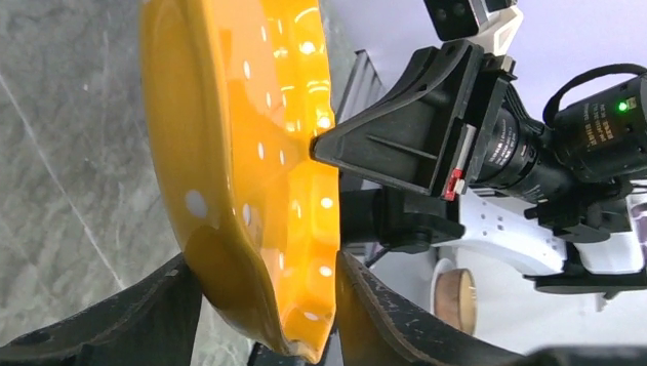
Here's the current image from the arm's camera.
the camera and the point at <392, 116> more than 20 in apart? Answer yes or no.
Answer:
No.
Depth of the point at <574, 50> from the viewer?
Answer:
24.1 in.
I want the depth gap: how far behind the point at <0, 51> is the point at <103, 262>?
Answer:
1.5 in.
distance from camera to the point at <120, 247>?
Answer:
11.4 in.
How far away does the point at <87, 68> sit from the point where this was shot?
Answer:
11.2 in.
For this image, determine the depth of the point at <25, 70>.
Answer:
9.8 in.
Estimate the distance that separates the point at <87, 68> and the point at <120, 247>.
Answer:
4.8 in.
